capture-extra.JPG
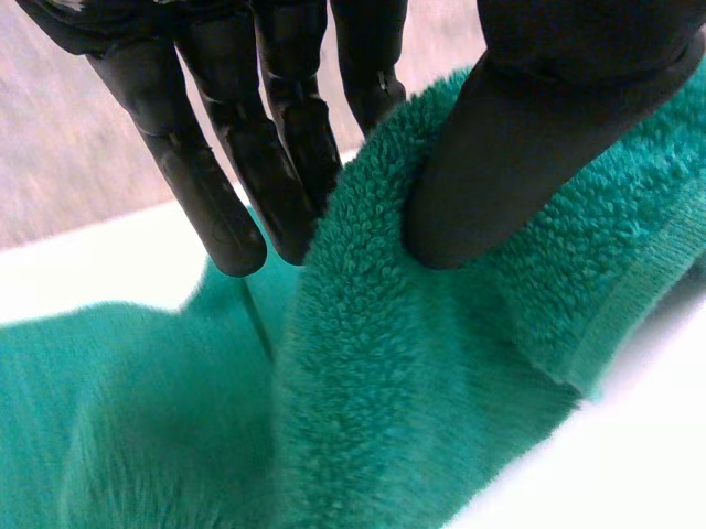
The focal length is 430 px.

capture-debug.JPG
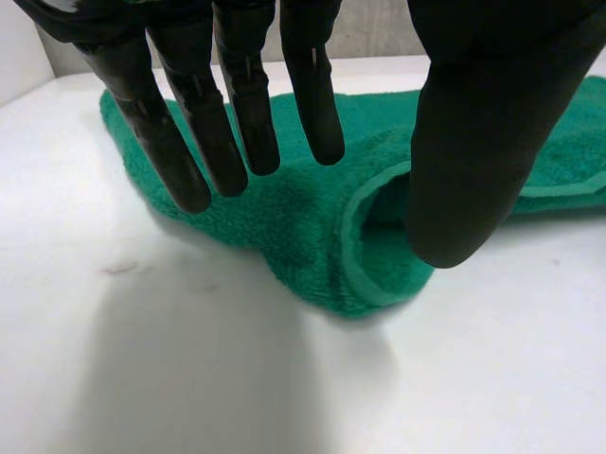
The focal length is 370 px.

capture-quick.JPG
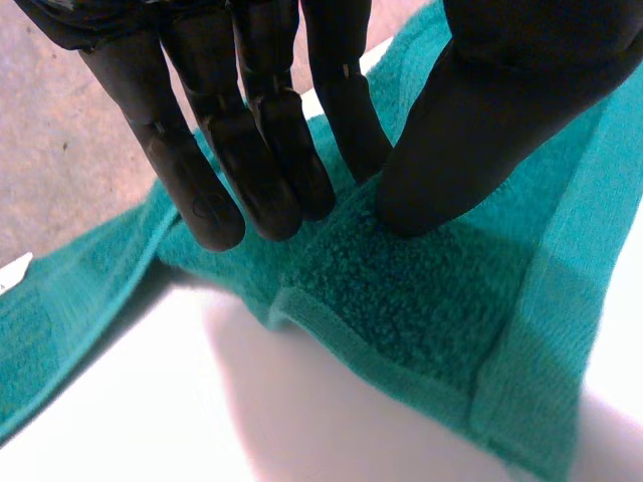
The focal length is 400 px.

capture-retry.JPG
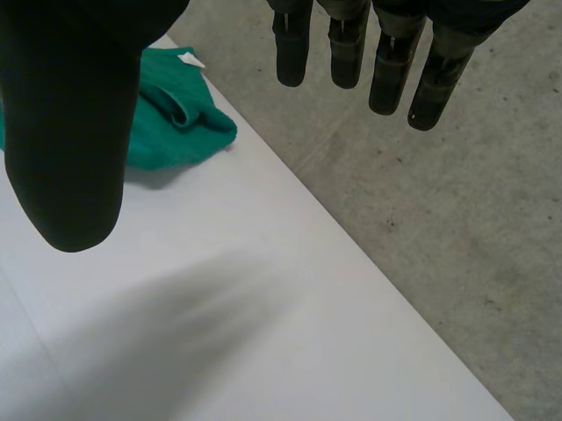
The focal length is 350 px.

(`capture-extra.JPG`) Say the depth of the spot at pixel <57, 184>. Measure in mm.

About 508 millimetres from the camera.

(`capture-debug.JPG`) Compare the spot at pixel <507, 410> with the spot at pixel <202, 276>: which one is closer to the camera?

The spot at pixel <507, 410> is closer.

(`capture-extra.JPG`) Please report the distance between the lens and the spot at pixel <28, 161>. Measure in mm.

Its depth is about 486 millimetres.

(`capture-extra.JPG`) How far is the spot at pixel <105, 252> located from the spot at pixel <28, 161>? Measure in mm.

They're about 143 millimetres apart.

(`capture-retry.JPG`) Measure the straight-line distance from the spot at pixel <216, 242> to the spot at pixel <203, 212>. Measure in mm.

roughly 49 millimetres

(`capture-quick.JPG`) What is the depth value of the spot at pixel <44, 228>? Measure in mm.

Maybe 466 millimetres.

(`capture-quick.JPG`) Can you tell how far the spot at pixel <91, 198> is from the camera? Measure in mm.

Looks like 482 millimetres.

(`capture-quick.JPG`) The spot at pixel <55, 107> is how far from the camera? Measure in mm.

About 445 millimetres from the camera.

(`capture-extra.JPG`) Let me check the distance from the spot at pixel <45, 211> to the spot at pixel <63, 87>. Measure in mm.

Estimated: 144 millimetres.

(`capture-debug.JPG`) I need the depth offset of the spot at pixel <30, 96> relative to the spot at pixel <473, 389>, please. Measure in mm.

The spot at pixel <30, 96> is 376 millimetres farther back.

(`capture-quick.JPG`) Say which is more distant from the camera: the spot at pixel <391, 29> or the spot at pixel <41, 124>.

It would be the spot at pixel <391, 29>.

